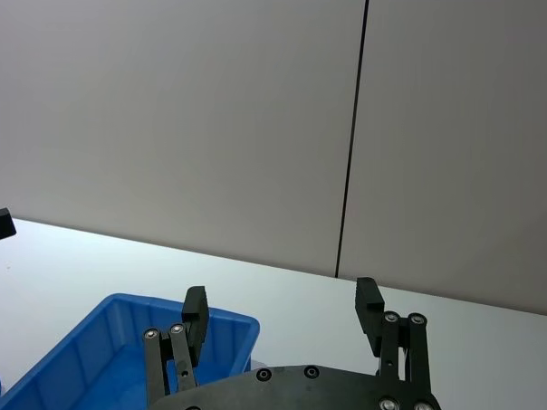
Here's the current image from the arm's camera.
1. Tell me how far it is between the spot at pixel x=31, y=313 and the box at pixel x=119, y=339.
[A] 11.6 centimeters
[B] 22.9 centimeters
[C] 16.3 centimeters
C
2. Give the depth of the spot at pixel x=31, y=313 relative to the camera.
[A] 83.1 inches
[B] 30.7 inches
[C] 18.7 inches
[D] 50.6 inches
C
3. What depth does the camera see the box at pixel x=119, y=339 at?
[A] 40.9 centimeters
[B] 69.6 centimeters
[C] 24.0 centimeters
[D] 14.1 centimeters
A
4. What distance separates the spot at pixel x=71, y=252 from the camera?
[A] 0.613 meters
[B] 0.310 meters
A
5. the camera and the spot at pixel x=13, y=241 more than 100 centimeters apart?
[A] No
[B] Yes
A
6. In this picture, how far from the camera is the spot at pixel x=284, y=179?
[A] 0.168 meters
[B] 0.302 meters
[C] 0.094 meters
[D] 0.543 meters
D
